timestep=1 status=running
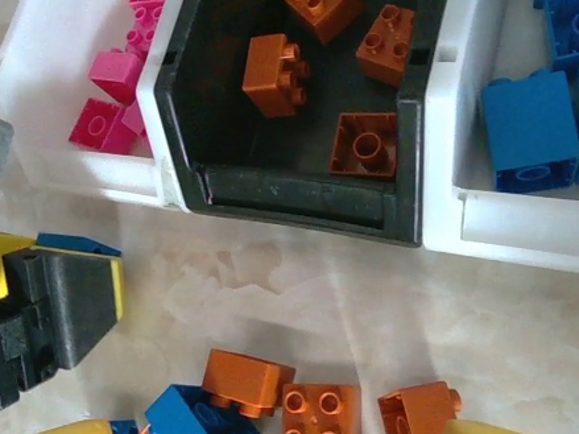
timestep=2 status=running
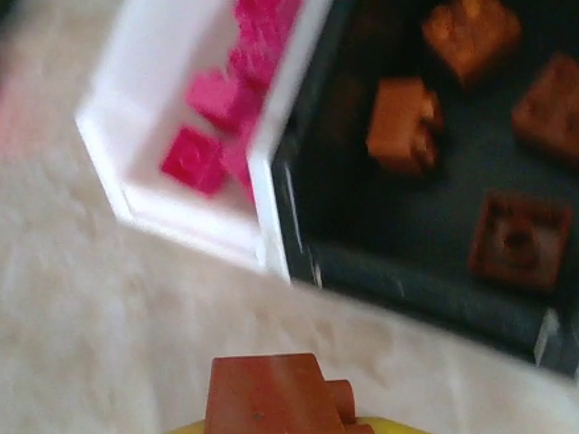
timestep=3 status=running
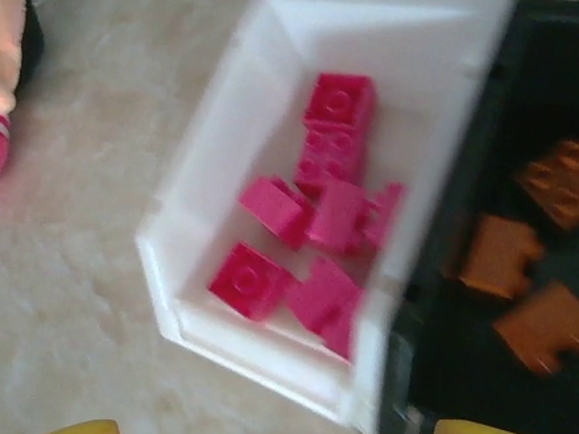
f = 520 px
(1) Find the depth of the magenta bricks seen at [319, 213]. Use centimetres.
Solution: 25.5 cm.
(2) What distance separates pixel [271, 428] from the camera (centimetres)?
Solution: 25.9 cm.
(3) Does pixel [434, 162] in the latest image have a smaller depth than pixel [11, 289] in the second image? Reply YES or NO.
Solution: YES.
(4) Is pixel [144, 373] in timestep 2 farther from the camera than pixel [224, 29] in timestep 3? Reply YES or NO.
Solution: NO.
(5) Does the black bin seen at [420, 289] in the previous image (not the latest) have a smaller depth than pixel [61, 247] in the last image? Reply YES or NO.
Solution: YES.
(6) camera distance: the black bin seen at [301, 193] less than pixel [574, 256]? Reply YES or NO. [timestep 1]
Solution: NO.
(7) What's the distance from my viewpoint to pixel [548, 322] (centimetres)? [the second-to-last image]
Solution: 17.1 cm.
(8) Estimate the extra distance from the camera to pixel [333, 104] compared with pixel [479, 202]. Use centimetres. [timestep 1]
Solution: 9.0 cm.
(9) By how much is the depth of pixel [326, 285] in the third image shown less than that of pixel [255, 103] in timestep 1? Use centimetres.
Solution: 4.5 cm.
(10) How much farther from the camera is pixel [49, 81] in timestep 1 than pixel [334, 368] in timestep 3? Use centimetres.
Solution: 9.9 cm.
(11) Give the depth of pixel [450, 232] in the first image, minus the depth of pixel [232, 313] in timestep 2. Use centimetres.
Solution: -7.4 cm.
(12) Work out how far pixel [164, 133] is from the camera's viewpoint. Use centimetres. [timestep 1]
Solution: 24.6 cm.
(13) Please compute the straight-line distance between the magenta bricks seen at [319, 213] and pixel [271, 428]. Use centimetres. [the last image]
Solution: 11.3 cm.
